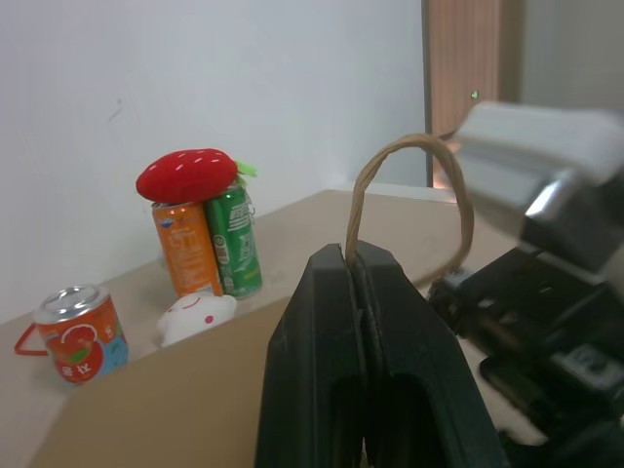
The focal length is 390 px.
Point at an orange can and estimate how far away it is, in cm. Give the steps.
Location: (180, 223)
Edges: (164, 255), (210, 243)
Apparent size = √((210 − 164)² + (255 − 243)²) = 48 px
Actual size ≈ 5.5 cm
Distance from the camera = focal length × actual size / apparent size = 390 × 5.5 / 48 = 44.7 cm
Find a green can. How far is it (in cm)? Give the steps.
Location: (228, 214)
Edges: (223, 193), (247, 295)
Apparent size = √((247 − 223)² + (295 − 193)²) = 105 px
Actual size ≈ 13.5 cm
Distance from the camera = focal length × actual size / apparent size = 390 × 13.5 / 105 = 50.1 cm
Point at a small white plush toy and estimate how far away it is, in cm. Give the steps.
Location: (196, 312)
Edges: (158, 327), (233, 298)
Apparent size = √((233 − 158)² + (327 − 298)²) = 80 px
Actual size ≈ 8.6 cm
Distance from the camera = focal length × actual size / apparent size = 390 × 8.6 / 80 = 41.9 cm
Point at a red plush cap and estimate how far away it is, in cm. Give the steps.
Location: (185, 175)
Edges: (137, 181), (236, 171)
Apparent size = √((236 − 137)² + (181 − 171)²) = 100 px
Actual size ≈ 11.1 cm
Distance from the camera = focal length × actual size / apparent size = 390 × 11.1 / 100 = 43.3 cm
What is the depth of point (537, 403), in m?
0.134
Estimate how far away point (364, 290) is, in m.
0.073
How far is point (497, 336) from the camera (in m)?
0.135
